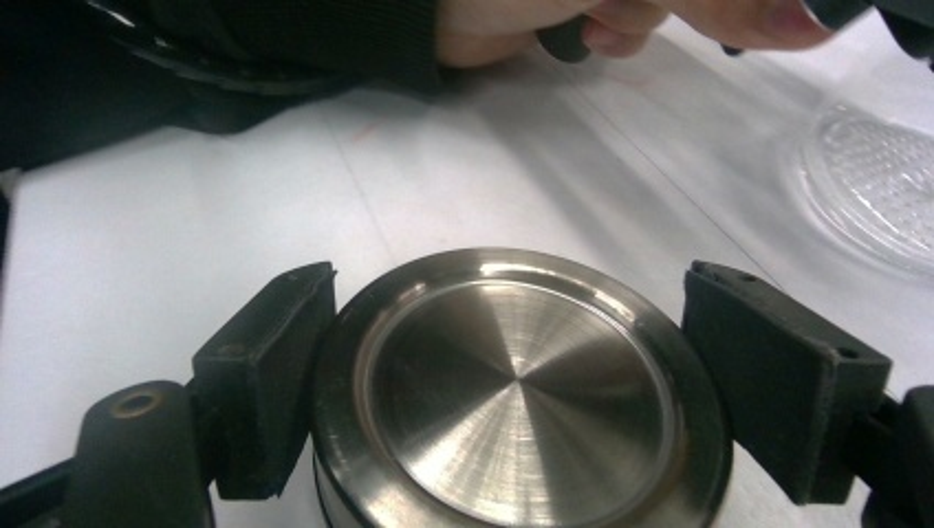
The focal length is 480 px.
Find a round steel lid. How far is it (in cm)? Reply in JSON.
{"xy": [516, 405], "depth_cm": 7.6}
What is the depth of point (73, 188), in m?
0.16
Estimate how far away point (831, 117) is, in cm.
17.2
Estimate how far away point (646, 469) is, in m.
0.07
